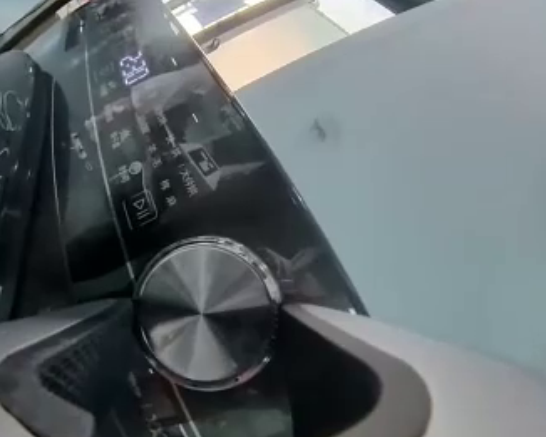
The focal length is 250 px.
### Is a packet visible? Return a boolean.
false

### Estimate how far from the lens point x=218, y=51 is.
162.8 cm

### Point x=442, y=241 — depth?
87.6 cm

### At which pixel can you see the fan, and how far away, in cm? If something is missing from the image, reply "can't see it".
can't see it

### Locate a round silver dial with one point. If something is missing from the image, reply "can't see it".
x=208, y=310

